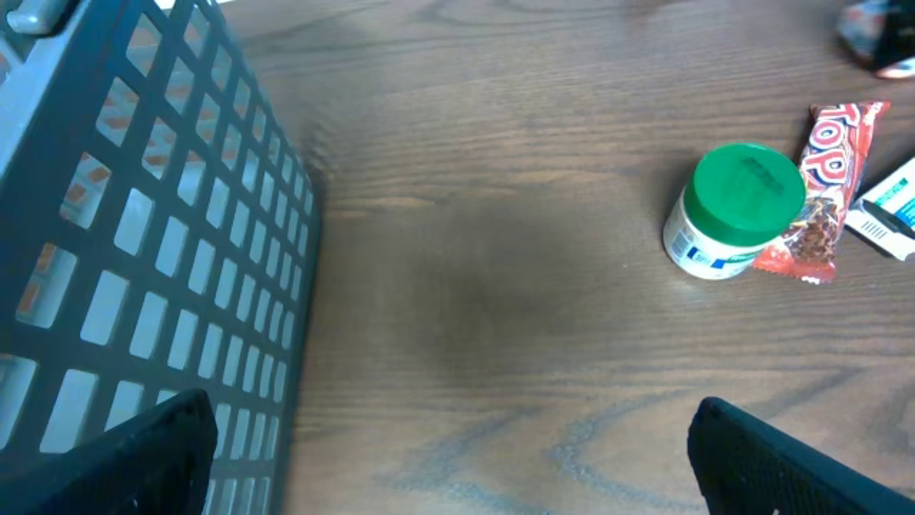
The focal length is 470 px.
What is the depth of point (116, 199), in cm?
17.4
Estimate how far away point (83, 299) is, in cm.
15.8
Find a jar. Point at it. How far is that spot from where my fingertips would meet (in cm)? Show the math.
Where the fingertips would meet: at (456, 422), depth ≈ 9.5 cm
Jar: at (738, 206), depth ≈ 28.6 cm
Ahead = object depth − fingertip depth = 28.6 − 9.5 = 19.1 cm
Right of the fingertips ≈ 17.3 cm
Down from the fingertips ≈ -6.6 cm
Straight-line distance = √(ahead² + right² + down²) = √(19.1² + 17.3² + (-6.6)²) = 26.6 cm
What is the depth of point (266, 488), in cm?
29.3
